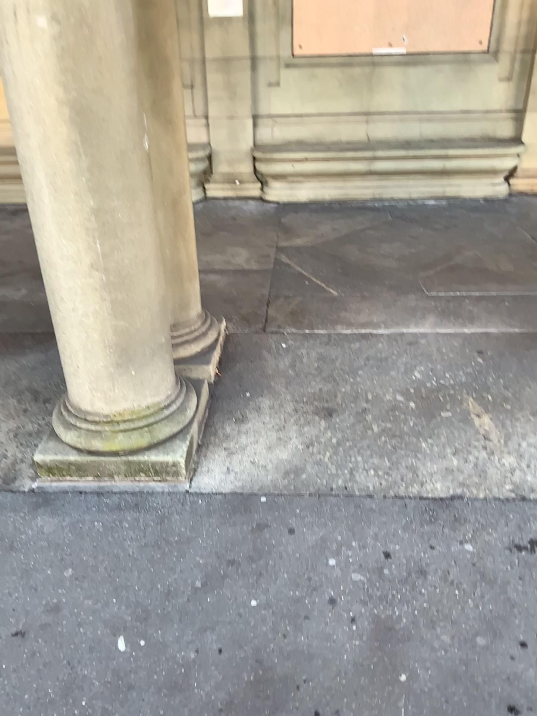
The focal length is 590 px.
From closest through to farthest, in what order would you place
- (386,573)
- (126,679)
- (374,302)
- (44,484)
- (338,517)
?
(126,679) → (386,573) → (338,517) → (44,484) → (374,302)

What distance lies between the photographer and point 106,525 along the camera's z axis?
2059mm

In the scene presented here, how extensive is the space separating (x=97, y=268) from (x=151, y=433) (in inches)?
26.1

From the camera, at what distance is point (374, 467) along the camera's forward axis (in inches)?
89.7

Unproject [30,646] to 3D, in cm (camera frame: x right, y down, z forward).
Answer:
(-67, 84, 168)

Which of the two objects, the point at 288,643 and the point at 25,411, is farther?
the point at 25,411

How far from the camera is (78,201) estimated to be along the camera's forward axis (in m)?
1.83

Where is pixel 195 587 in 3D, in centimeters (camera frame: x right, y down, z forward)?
(-22, 73, 183)

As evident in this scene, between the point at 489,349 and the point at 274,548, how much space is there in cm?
175

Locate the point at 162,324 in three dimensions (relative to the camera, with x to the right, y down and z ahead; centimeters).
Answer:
(-39, -10, 219)

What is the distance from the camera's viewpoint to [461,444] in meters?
2.39

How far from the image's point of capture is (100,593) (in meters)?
1.82

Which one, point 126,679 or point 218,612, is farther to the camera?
point 218,612

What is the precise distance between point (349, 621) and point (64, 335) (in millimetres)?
1323

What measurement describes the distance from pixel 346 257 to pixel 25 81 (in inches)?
118

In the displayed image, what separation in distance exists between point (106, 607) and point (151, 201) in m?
1.30

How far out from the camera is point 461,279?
394cm

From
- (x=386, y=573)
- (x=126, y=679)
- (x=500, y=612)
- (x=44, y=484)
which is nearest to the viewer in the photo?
(x=126, y=679)

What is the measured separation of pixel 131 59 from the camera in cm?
180

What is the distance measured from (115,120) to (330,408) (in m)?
1.48

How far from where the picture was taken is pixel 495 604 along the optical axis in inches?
68.5

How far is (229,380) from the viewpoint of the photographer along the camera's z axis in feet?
9.36

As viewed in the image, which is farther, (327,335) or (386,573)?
(327,335)
